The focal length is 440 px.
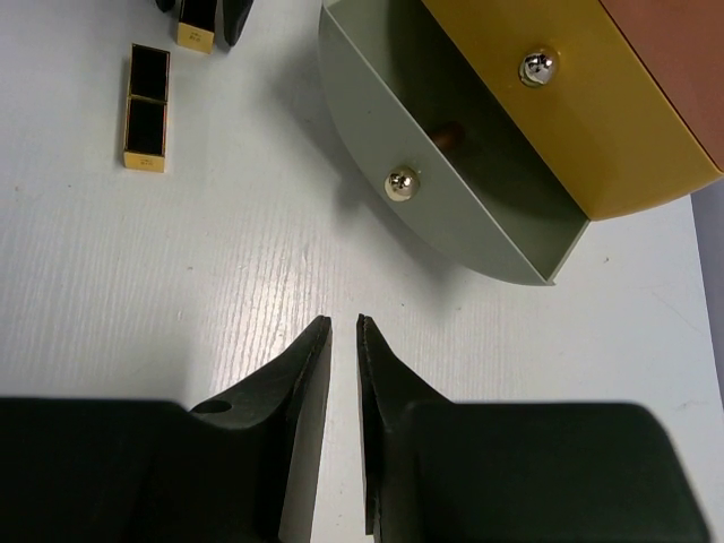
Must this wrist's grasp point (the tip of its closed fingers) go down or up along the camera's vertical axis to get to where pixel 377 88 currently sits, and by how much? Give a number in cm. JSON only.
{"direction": "up", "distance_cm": 12.8}

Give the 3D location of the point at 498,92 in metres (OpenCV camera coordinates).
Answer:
(0.088, -0.120, 0.284)

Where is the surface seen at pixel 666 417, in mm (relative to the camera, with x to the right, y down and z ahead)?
(308, 141, 443)

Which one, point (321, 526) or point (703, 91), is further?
point (321, 526)

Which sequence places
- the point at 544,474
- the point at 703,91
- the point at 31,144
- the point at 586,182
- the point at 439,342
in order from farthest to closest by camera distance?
1. the point at 439,342
2. the point at 586,182
3. the point at 31,144
4. the point at 703,91
5. the point at 544,474

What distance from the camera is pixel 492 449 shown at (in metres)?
0.032

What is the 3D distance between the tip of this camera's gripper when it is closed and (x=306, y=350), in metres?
0.038

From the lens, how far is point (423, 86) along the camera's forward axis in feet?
1.125

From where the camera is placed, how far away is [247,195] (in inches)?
11.93

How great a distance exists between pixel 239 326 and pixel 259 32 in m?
0.224

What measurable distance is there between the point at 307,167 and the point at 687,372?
45.7 cm

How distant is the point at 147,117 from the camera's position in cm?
26.5

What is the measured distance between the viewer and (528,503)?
0.097ft

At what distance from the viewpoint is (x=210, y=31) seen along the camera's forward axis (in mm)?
295

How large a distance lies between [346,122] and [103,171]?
0.154 m

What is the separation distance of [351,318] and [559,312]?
211mm

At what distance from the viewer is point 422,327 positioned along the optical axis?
13.41 inches

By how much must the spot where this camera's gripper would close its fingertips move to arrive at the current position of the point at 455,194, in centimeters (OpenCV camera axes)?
(6.4, -6.8, 12.3)

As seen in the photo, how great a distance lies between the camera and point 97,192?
26.3 centimetres

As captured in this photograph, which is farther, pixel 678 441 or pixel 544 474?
pixel 678 441

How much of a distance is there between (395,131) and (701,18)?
156 millimetres

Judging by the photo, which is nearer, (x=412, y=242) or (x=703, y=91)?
(x=703, y=91)

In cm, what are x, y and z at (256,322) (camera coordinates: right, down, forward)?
(-6.9, 2.9, 28.7)

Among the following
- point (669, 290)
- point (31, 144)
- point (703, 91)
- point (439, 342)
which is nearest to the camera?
point (703, 91)

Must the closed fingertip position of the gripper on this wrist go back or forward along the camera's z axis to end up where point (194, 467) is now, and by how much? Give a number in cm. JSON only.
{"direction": "back", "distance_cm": 10.8}

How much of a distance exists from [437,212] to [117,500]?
0.278 m

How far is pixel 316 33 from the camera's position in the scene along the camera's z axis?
0.357 meters
